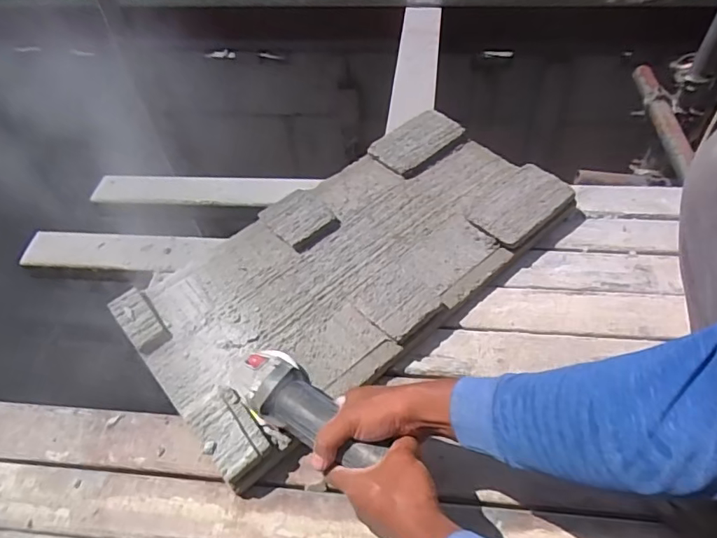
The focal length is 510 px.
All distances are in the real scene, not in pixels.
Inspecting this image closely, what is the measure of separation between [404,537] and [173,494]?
338mm

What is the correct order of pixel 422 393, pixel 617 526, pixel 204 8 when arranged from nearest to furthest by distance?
1. pixel 422 393
2. pixel 617 526
3. pixel 204 8

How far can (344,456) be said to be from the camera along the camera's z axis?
0.54 meters

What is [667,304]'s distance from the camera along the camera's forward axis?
30.15 inches

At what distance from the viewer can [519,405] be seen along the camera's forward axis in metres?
0.44

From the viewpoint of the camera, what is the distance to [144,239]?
912 mm

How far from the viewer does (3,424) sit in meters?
0.71

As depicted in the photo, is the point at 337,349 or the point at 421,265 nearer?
the point at 337,349

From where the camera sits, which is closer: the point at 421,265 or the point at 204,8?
the point at 421,265

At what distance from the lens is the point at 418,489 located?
0.46 m

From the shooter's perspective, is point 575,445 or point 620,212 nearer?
point 575,445

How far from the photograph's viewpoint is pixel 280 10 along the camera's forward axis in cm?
165.0

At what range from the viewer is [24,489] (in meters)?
0.65

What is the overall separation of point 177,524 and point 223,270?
371mm

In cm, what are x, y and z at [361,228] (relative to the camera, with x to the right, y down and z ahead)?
(0.5, -6.8, 86.5)

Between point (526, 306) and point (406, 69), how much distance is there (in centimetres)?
88.1

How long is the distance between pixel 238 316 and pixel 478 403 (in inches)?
16.39

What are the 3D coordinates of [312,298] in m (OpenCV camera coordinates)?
(-0.070, 0.044, 0.780)

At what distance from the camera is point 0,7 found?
1766mm

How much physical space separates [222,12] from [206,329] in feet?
4.52

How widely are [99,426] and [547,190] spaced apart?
0.77 metres

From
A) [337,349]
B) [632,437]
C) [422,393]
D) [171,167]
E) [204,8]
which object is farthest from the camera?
[171,167]

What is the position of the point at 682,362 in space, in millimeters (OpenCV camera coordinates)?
(224, 65, 354)
